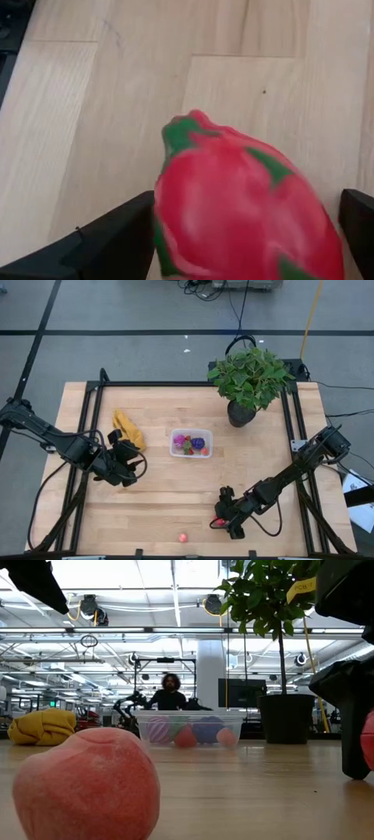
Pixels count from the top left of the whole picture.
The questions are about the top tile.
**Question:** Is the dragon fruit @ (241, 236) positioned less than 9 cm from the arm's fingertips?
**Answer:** Yes.

